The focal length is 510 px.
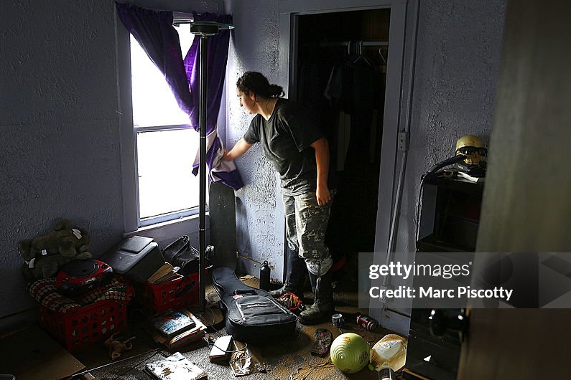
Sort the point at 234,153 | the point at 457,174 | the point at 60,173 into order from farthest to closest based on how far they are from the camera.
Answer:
the point at 234,153 → the point at 60,173 → the point at 457,174

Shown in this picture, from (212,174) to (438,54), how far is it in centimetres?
194

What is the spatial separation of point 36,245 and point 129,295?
0.65 meters

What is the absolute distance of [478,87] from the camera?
2.83 metres

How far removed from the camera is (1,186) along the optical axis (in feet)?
9.96

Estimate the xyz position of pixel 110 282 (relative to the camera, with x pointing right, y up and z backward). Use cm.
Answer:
(-113, -59, -329)

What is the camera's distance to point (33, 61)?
304 cm

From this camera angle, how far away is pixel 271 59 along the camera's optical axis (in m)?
3.82

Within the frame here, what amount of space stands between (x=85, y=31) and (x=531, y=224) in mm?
3153

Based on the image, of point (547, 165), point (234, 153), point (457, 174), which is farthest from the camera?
point (234, 153)

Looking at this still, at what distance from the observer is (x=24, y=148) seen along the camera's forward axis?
10.1 ft

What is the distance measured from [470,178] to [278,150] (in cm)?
137

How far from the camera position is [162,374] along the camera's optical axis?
2.88 m

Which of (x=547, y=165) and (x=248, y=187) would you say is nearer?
(x=547, y=165)

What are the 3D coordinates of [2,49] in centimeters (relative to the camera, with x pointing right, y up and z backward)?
(-160, 80, -291)

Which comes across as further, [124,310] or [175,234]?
[175,234]

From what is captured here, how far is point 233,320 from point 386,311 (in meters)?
1.04

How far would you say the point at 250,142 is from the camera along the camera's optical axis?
3732mm

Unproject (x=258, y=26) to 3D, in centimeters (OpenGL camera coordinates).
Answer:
(-21, 123, -387)

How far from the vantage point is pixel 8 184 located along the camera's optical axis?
306 centimetres

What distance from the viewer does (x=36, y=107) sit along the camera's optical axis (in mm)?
3096

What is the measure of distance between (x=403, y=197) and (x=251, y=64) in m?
1.60
